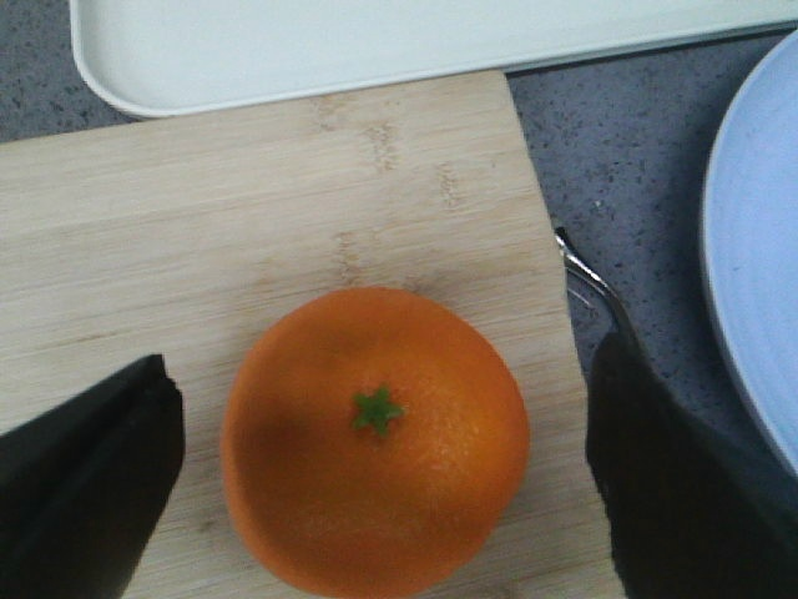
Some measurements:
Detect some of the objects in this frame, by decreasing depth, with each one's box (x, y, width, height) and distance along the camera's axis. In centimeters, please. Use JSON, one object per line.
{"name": "white tray", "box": [70, 0, 728, 117], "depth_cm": 23.3}
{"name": "light blue plate", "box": [701, 32, 97, 445], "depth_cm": 22.6}
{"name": "metal fork", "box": [555, 222, 87, 129], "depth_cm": 21.5}
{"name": "wooden cutting board", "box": [0, 72, 622, 527], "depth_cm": 19.9}
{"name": "orange fruit", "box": [221, 287, 309, 312], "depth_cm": 13.0}

